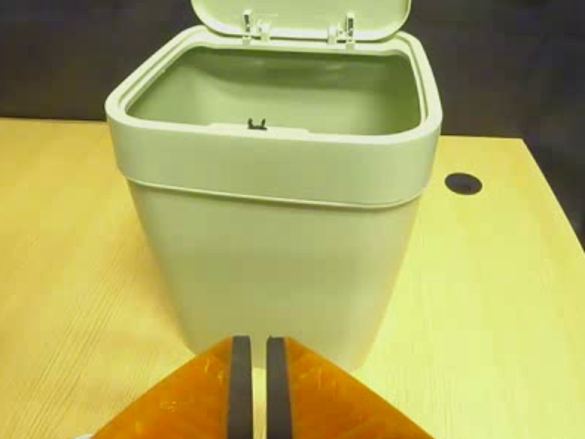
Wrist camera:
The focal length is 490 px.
Can you tell me whether the pale green desktop bin at [277, 218] or the wooden table at [46, 292] is closer to the camera? Pretty sure it's the pale green desktop bin.
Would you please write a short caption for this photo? Open bin in front of a gripper
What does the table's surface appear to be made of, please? Wood or wood-effect laminate
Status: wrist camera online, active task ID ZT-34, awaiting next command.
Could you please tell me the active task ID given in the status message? ZT-34
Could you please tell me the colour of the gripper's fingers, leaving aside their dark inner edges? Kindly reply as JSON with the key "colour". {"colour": "orange"}
